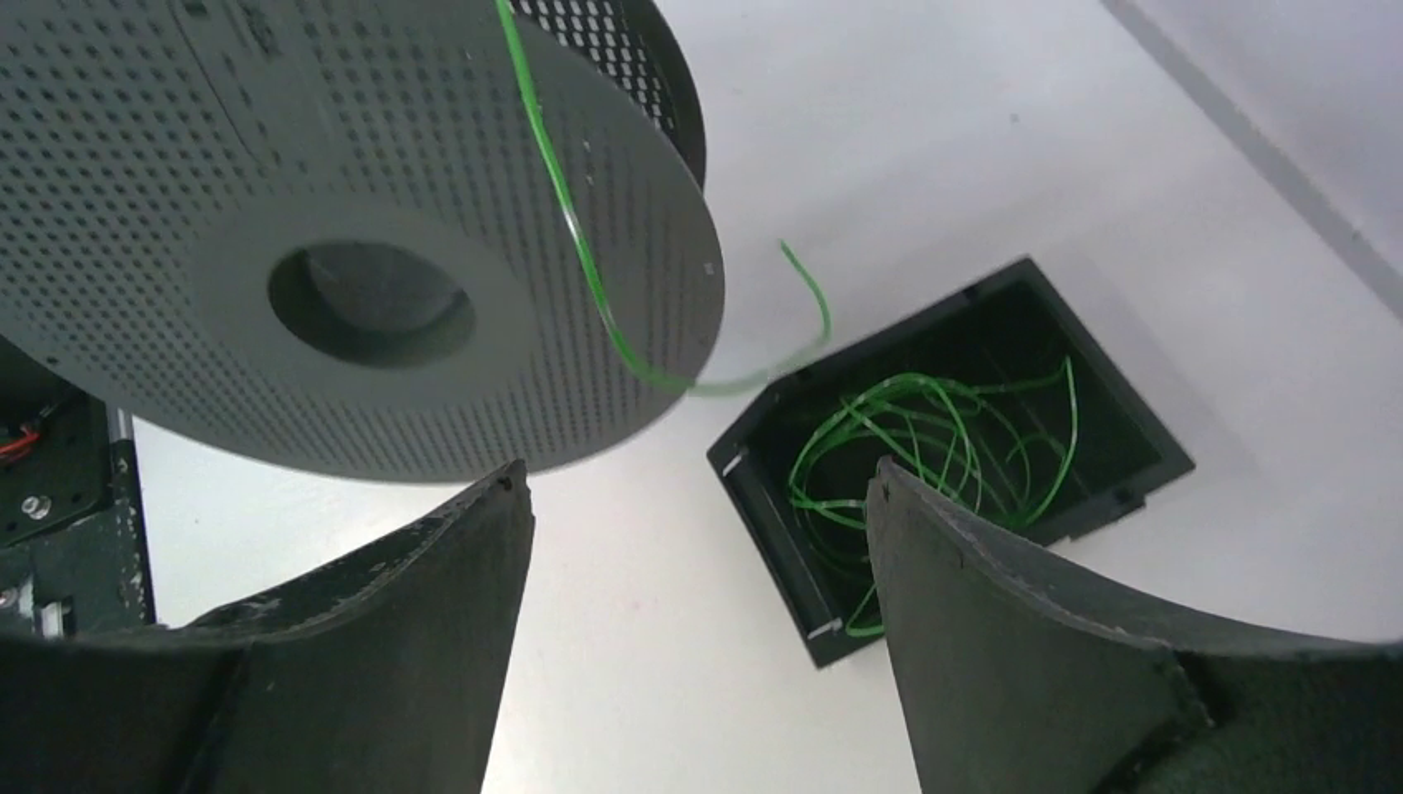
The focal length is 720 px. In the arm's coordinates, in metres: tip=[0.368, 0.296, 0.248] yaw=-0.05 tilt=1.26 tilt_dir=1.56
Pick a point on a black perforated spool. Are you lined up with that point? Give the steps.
Black perforated spool: pixel (240, 131)
Where the gripper would land, going straight down: (762, 594)
Error right in the picture ~ -0.094 m
Error up in the picture ~ 0.068 m
Picture right, in the arm's axes = (cos(yaw), sin(yaw)) = (cos(-0.05), sin(-0.05)) = (0.999, -0.050)
Picture up, in the arm's axes = (-sin(yaw), cos(yaw)) = (0.050, 0.999)
Move = error right * picture right + error up * picture up = -0.094 * (0.999, -0.050) + 0.068 * (0.050, 0.999) = (-0.091, 0.073) m
Goal = tip + move = (0.368, 0.296) + (-0.091, 0.073) = (0.277, 0.369) m
Length of the move = sqrt((-0.091)**2 + 0.073**2) = 0.117 m
Lined up (within 0.02 m)? 0.117 >= 0.02, so no
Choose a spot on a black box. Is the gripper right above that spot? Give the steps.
Black box: pixel (1001, 331)
Where the gripper would land, going straight down: (762, 594)
Error right in the picture ~ 0.130 m
Error up in the picture ~ 0.128 m
Picture right, in the arm's axes = (cos(yaw), sin(yaw)) = (cos(-0.05), sin(-0.05)) = (0.999, -0.050)
Picture up, in the arm's axes = (-sin(yaw), cos(yaw)) = (0.050, 0.999)
Move = error right * picture right + error up * picture up = 0.130 * (0.999, -0.050) + 0.128 * (0.050, 0.999) = (0.136, 0.121) m
Goal = tip + move = (0.368, 0.296) + (0.136, 0.121) = (0.504, 0.417) m
Length of the move = sqrt(0.136**2 + 0.121**2) = 0.182 m
Lined up (within 0.02 m)? 0.182 >= 0.02, so no
